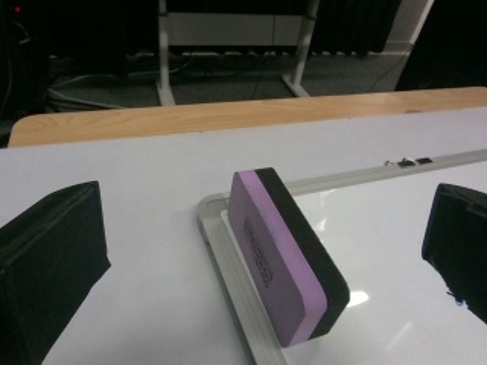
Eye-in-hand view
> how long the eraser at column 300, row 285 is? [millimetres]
Best guess, 109 mm.
